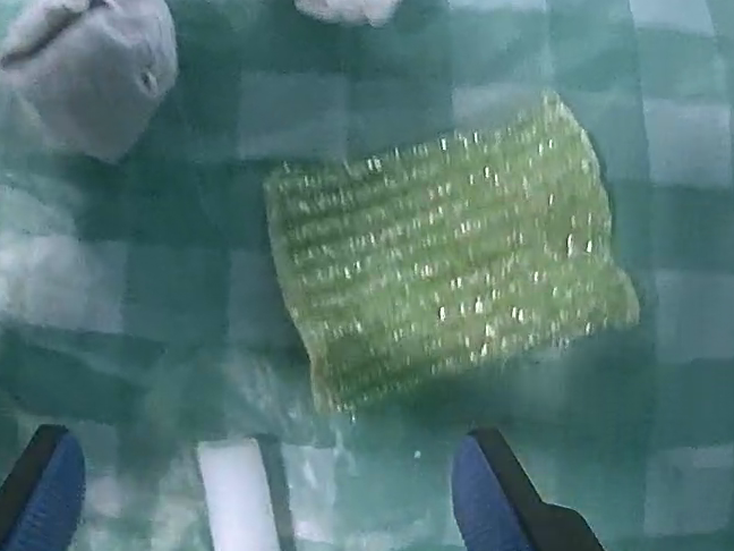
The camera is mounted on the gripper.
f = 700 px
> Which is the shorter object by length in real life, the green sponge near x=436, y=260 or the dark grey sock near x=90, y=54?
The dark grey sock
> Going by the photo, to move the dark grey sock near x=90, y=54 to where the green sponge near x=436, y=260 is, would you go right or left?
Right
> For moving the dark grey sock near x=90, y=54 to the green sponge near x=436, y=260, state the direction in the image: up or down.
Down
